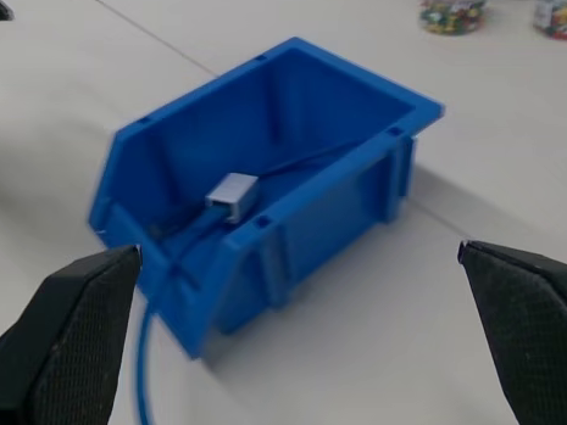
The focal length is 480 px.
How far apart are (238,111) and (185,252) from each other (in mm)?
94

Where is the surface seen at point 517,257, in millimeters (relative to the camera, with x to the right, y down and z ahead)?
(42, 8, 88)

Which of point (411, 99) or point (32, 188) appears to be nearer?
point (411, 99)

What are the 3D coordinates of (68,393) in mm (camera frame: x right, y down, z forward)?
(-29, 25, 63)

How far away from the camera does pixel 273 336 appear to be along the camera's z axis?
25.5 centimetres

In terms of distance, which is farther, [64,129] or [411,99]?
[64,129]

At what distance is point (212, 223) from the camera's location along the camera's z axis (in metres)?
0.310

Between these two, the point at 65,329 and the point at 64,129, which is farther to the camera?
the point at 64,129

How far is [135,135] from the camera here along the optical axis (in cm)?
26.1

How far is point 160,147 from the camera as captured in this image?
0.274 m

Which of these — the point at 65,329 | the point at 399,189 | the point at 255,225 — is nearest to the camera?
the point at 65,329

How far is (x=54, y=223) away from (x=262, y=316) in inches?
6.56

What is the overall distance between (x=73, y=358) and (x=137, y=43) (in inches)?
19.01

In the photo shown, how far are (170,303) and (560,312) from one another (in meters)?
0.186

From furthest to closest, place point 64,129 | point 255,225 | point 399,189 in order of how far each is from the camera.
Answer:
point 64,129 → point 399,189 → point 255,225

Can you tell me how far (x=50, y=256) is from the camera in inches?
11.99

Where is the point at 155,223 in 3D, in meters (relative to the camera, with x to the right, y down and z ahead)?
(-0.079, 0.007, 0.295)

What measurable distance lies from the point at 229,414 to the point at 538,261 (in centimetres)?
18.2

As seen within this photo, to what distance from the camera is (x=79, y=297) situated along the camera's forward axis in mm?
70

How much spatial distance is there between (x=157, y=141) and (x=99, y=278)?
0.205 metres

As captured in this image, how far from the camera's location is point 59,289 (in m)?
0.072

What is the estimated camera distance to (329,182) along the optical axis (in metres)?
0.225

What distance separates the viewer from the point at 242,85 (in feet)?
0.963
